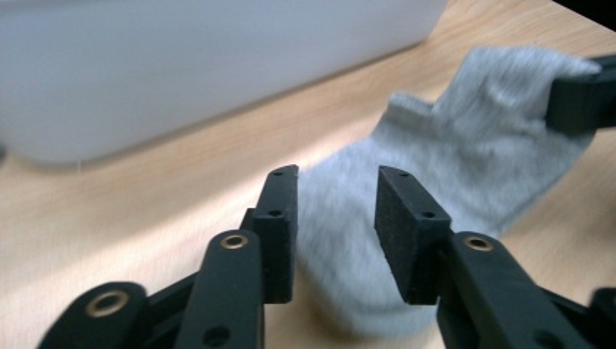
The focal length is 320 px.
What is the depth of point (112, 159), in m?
0.150
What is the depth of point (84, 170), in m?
0.144
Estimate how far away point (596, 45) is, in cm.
31.5
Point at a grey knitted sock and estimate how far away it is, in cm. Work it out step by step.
Position in the image: (474, 143)
Edges: (383, 118), (504, 228)
Size in the image = sqrt((504 - 383)**2 + (228 - 118)**2) = 164 px
Physical size ~ 7.9 cm
Distance from the camera = focal length * physical size / size in the image = 320 * 7.9 / 164 = 15.4 cm
